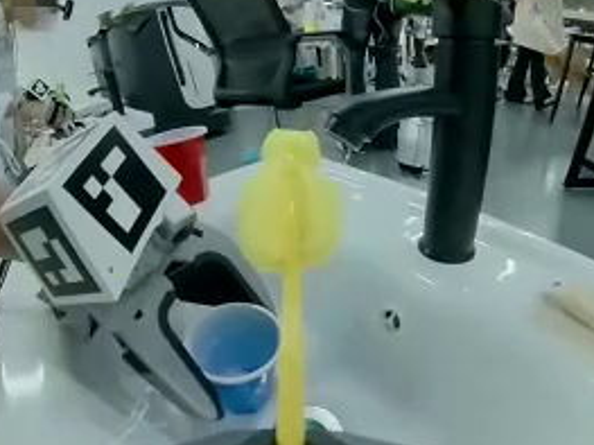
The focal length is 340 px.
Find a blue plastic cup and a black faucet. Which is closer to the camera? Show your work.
Blue plastic cup: pixel (236, 339), depth ≈ 26.6 cm
Black faucet: pixel (466, 19), depth ≈ 15.4 cm
Depths: 15.4 < 26.6
Answer: black faucet
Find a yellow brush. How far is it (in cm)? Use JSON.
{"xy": [290, 215], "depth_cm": 12.7}
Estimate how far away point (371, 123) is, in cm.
16.7
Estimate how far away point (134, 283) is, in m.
0.189
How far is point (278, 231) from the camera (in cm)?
12.7
